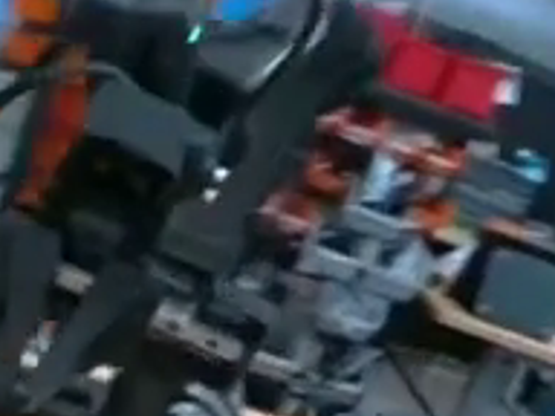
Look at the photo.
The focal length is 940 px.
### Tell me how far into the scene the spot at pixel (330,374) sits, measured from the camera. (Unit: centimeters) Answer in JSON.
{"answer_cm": 225.0}

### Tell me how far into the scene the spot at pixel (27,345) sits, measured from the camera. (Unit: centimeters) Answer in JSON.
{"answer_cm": 39.3}

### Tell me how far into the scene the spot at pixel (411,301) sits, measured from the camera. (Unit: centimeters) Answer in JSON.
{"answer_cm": 232.7}

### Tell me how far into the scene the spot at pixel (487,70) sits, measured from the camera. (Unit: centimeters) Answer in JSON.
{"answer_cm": 220.8}

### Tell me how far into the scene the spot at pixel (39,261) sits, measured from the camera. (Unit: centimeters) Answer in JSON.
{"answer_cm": 39.5}

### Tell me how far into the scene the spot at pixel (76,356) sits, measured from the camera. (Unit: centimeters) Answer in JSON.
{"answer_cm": 39.1}

